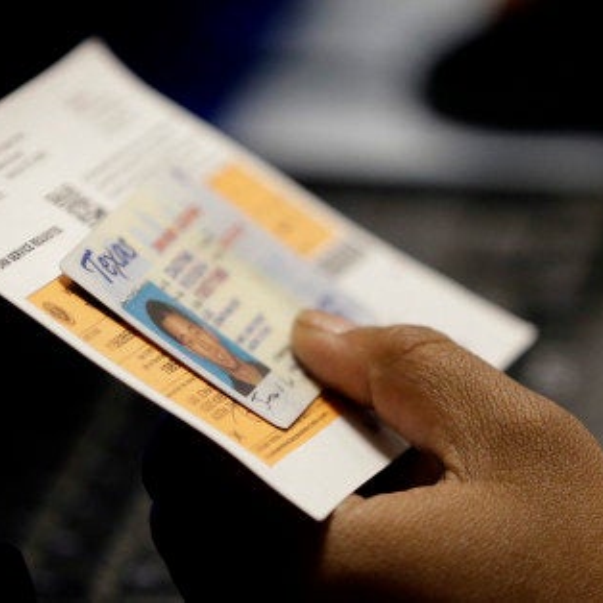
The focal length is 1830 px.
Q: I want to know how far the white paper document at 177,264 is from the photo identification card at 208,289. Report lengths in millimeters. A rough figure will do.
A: 8
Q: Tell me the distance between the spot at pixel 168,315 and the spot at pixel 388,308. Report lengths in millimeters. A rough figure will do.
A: 65
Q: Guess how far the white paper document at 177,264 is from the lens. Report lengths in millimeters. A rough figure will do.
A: 365
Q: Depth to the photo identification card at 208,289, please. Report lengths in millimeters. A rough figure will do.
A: 367
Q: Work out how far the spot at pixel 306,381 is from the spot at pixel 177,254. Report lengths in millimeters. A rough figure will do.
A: 37
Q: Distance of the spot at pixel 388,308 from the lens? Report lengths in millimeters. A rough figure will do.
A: 400
